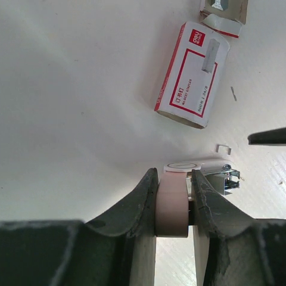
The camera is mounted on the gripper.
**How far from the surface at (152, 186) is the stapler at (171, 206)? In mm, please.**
13 millimeters

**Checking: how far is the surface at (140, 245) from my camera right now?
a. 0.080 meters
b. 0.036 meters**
a.

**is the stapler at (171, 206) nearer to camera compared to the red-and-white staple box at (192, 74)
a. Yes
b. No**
a.

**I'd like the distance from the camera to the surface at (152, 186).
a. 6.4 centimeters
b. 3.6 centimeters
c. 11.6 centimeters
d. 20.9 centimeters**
c.

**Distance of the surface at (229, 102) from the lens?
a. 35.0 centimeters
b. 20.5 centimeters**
b.

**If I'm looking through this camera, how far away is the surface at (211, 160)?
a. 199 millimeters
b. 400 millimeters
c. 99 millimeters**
a.

